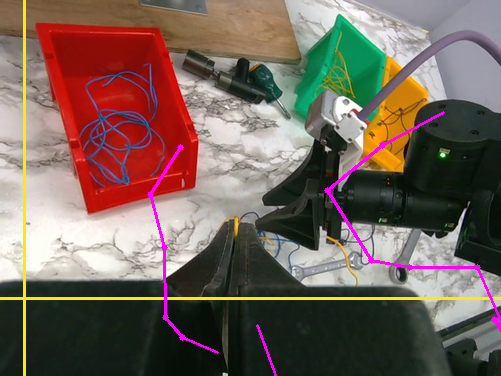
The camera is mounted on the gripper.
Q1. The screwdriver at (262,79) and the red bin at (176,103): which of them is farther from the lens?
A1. screwdriver

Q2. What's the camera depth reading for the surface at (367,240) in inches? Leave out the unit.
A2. 20.7

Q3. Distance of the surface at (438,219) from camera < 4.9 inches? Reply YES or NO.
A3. NO.

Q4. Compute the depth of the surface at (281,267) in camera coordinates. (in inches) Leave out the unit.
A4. 3.5

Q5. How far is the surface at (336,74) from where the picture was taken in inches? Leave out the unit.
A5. 22.3

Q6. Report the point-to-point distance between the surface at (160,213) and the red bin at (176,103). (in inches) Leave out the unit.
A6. 5.2

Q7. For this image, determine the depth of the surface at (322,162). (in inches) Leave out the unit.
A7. 12.1

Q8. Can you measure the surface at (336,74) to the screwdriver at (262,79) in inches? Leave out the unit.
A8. 7.1

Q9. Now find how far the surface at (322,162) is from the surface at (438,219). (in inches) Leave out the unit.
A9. 4.6

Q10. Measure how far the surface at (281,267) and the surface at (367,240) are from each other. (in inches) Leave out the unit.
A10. 18.9

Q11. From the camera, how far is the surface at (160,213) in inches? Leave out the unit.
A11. 14.6

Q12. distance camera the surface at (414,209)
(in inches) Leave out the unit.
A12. 10.9

